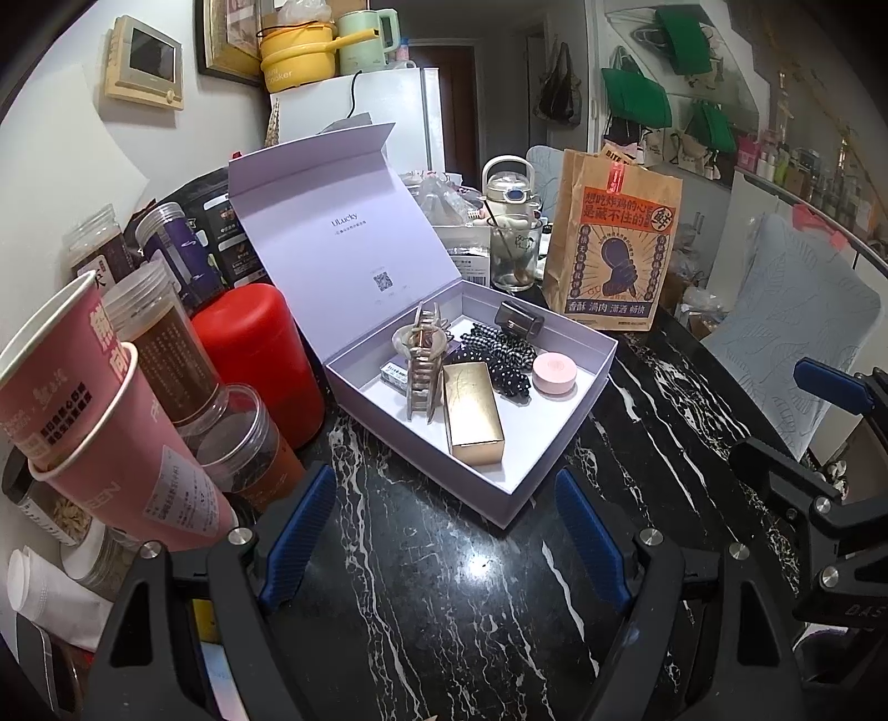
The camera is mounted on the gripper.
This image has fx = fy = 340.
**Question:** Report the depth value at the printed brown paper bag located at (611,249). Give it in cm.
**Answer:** Around 36.2 cm.

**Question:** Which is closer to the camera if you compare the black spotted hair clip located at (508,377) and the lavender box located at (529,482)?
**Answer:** The lavender box.

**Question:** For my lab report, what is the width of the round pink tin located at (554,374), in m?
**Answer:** Around 0.049 m.

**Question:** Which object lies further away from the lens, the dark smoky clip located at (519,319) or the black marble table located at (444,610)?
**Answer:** The dark smoky clip.

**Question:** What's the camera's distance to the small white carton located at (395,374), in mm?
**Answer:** Around 372 mm.

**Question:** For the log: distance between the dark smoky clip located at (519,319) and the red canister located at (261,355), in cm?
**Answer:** Around 26.4 cm.

